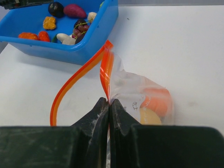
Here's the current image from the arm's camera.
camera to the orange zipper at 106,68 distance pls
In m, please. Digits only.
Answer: 0.141
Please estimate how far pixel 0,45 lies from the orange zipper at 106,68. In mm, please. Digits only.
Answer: 757
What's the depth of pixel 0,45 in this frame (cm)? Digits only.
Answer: 68.3
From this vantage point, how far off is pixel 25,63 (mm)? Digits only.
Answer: 573
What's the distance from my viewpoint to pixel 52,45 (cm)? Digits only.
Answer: 38.4
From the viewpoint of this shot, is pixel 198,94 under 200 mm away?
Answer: No
